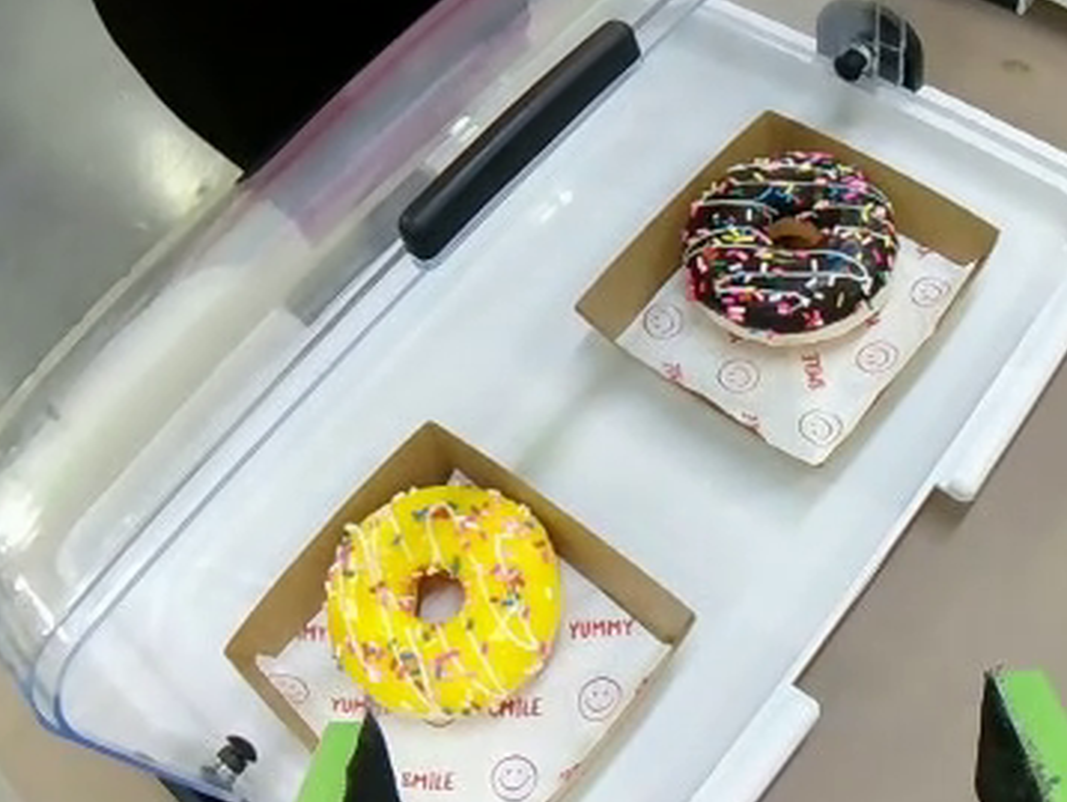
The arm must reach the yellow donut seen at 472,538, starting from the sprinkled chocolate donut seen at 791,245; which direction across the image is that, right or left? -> Left
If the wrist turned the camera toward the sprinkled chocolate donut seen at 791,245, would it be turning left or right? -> Right
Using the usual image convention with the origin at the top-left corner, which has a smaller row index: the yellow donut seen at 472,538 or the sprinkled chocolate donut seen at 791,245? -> The sprinkled chocolate donut
